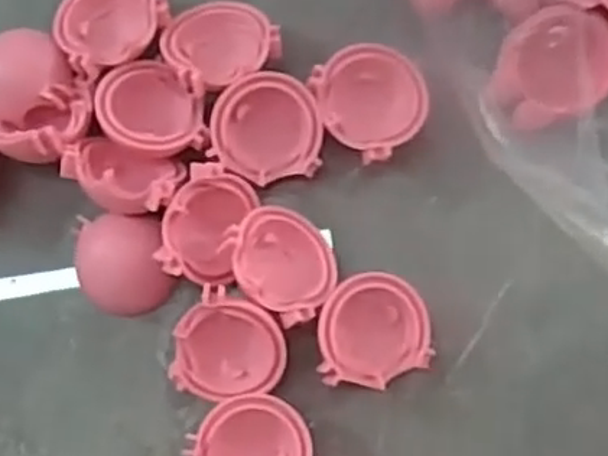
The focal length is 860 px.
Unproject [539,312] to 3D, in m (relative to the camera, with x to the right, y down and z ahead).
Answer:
(0.064, 0.023, 0.239)

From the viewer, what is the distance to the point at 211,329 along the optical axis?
23.1 centimetres

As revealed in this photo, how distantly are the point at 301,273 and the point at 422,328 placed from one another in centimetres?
3.5

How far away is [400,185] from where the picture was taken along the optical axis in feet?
0.81

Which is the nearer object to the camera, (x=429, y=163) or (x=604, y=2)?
(x=604, y=2)

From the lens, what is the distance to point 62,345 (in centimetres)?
24.0

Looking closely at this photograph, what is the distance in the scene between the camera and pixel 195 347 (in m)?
0.23

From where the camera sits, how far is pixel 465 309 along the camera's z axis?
0.24m

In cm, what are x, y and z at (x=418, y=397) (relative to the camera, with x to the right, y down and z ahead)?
(3.1, 4.6, 23.5)

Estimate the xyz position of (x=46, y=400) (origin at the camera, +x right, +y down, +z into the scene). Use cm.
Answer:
(-7.2, 4.8, 23.8)

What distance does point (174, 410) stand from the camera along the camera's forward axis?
0.24m

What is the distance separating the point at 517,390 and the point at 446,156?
2.65 inches

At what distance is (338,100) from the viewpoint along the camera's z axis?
0.778 ft

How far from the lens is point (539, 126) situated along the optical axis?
0.24 metres

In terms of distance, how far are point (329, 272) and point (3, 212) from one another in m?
0.09

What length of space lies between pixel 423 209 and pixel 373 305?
1.30 inches

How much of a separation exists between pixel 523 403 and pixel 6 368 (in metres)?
0.14

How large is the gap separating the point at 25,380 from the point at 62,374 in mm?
11

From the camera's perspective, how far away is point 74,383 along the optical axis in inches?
9.39
